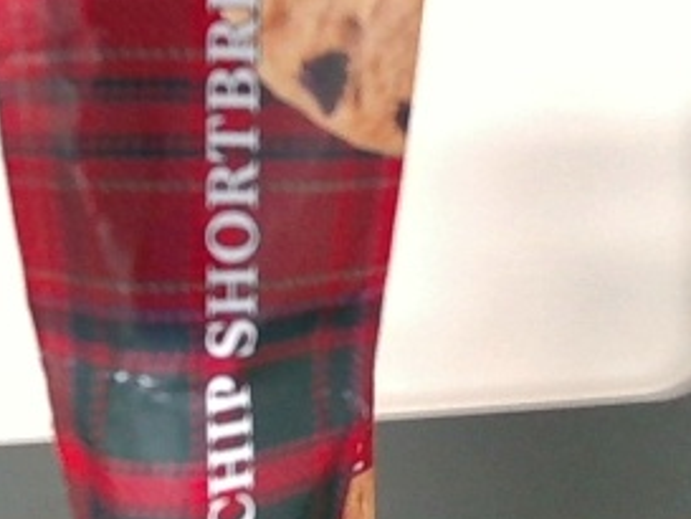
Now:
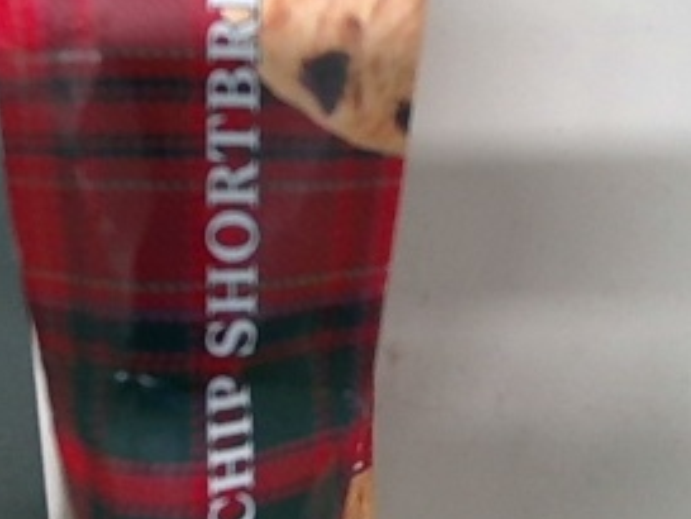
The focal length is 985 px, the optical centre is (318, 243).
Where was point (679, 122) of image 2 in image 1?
hidden
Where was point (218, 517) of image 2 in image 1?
moved
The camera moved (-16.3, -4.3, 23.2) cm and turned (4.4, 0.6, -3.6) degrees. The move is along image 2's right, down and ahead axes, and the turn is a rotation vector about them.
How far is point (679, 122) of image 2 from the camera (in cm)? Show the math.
Match in image 1: hidden, so can't triangulate
Estimated depth: about 19.8 cm
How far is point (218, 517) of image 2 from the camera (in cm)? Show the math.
Match in image 1: it moved, so can't triangulate
Estimated depth: about 8.5 cm
